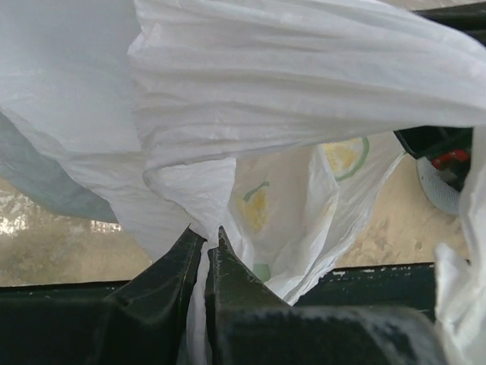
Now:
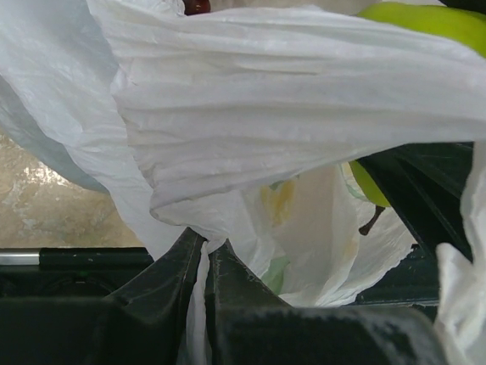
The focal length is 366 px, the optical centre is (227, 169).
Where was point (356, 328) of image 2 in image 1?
on the gripper
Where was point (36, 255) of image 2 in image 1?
out of view
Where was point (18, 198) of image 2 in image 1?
out of view
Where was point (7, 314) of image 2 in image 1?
on the gripper
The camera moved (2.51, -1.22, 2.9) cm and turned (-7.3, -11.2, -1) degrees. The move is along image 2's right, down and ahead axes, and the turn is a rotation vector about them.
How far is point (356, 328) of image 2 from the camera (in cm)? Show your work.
In image 1: it moves with the camera, so can't triangulate
Estimated depth ~ 3.2 cm
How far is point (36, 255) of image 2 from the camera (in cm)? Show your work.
In image 1: out of view, so can't triangulate
Estimated depth ~ 28.4 cm
